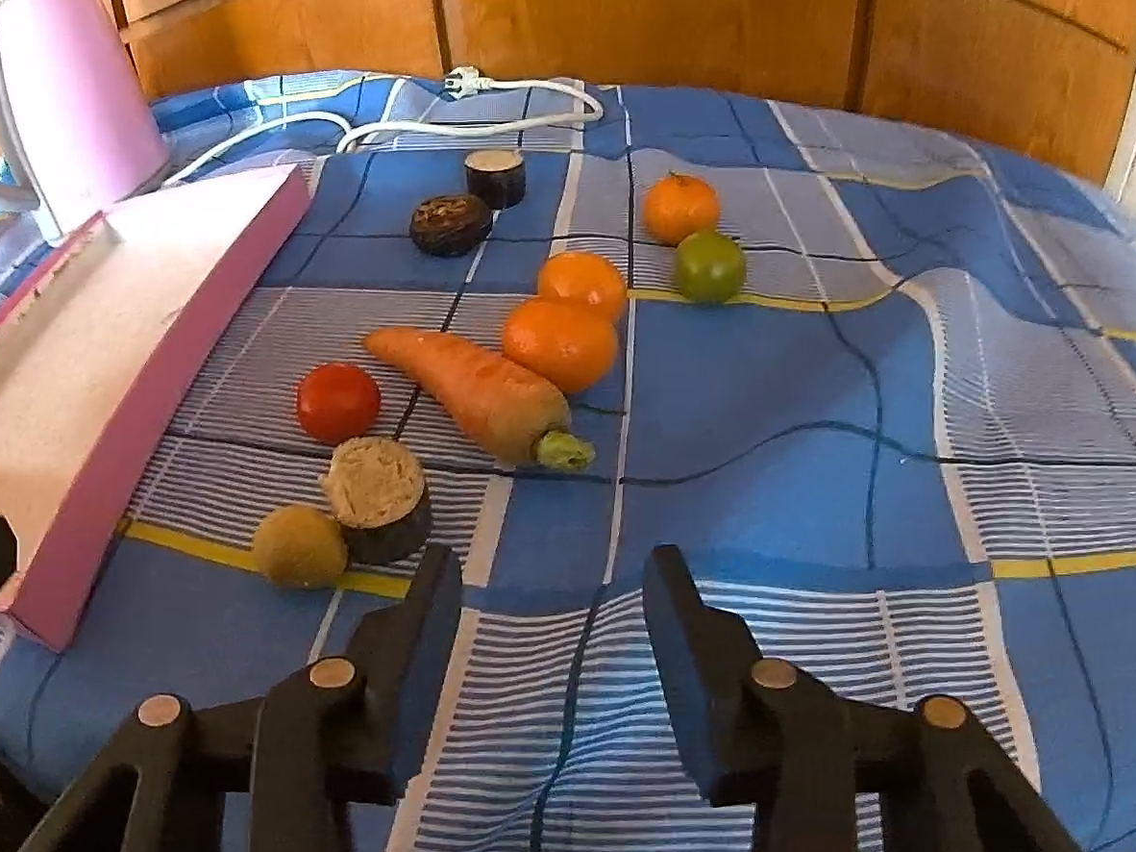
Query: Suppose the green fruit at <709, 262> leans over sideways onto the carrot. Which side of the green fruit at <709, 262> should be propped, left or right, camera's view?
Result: left
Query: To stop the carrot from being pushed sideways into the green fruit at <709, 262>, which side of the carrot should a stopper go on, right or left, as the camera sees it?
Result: right
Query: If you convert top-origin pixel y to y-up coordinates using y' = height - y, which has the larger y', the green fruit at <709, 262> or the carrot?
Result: the green fruit
